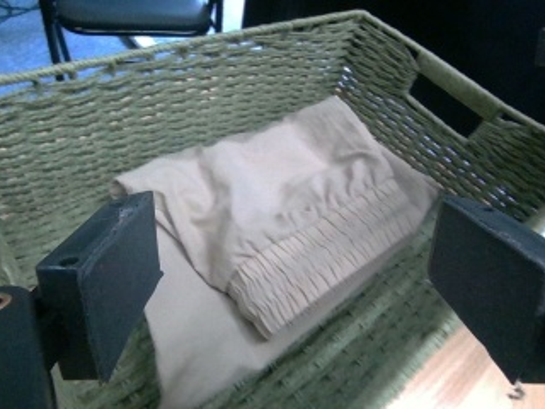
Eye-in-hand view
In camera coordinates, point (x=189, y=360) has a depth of 24 centimeters.
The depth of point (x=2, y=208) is 26 centimeters.
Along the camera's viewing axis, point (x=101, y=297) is 7 centimeters out.
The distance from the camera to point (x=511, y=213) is 34 centimeters.
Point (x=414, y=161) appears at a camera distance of 41 centimeters.
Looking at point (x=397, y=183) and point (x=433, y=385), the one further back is point (x=397, y=183).
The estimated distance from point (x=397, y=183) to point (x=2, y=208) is 32 centimeters.
